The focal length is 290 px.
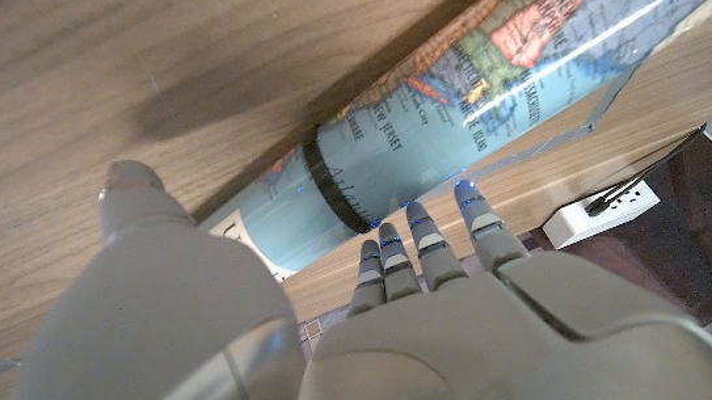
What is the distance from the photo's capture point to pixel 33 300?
0.708 feet

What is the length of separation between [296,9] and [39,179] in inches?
5.57

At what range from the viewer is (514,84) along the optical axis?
4.59 inches

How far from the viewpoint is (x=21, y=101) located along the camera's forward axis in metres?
0.115

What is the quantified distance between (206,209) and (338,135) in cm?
11.3

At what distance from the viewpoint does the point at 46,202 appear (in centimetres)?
15.3

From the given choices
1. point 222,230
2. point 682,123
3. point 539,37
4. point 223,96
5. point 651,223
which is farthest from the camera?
point 651,223

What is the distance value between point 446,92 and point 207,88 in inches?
4.06

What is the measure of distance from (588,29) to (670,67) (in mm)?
213

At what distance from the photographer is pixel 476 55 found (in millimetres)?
116

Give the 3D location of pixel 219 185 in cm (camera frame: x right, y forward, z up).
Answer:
(-8.3, 18.1, 0.8)

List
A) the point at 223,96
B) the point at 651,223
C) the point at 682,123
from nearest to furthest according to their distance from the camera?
the point at 223,96
the point at 682,123
the point at 651,223

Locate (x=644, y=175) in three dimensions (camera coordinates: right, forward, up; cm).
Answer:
(37.8, 37.7, 2.9)

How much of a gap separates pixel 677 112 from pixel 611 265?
254 millimetres

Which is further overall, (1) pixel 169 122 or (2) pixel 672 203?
(2) pixel 672 203

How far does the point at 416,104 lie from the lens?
0.401 feet

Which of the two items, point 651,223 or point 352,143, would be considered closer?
point 352,143

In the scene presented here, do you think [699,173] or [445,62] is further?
[699,173]

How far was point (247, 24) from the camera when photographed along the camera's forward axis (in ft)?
0.389

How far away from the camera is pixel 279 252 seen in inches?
6.16

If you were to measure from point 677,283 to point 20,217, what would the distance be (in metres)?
0.736

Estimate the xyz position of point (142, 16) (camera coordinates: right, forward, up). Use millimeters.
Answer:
(-74, 107, 58)

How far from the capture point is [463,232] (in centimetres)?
39.6
